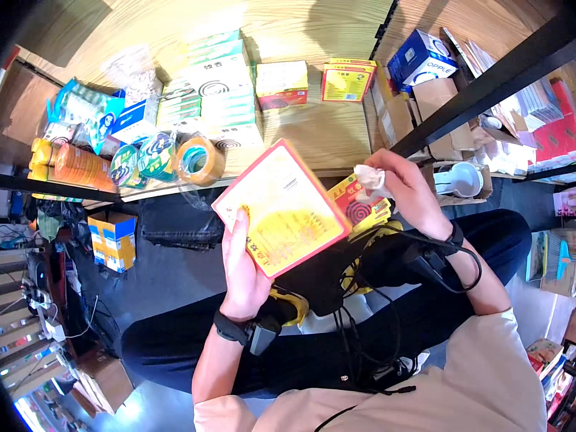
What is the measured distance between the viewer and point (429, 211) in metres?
0.240

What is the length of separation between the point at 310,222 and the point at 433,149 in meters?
0.401

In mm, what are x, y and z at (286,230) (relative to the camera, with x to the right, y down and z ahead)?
(-2, 17, 264)

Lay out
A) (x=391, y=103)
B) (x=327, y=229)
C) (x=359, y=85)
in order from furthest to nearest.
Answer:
(x=359, y=85) → (x=391, y=103) → (x=327, y=229)

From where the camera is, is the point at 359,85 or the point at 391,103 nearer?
the point at 391,103

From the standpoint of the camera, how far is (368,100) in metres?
0.616

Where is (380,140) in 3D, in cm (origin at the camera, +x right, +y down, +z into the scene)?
(28.2, -23.6, 61.4)

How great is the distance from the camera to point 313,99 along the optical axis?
2.043ft

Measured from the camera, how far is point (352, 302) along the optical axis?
656mm

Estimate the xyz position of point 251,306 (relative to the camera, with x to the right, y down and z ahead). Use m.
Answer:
(-0.052, 0.123, 0.284)

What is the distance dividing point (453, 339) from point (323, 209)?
13.41 inches

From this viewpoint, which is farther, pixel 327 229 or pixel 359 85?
pixel 359 85

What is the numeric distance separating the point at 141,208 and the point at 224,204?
2.338ft

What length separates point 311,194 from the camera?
0.241m

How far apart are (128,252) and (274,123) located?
75.7cm

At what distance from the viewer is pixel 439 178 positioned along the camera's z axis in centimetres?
49.0

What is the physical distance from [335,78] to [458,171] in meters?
0.439

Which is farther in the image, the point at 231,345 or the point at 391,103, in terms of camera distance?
the point at 391,103

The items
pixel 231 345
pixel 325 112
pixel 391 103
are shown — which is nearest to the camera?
pixel 231 345

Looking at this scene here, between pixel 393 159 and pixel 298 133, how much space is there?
1.316 feet

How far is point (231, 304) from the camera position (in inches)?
10.80

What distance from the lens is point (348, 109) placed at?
625 millimetres

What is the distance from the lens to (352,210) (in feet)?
1.889
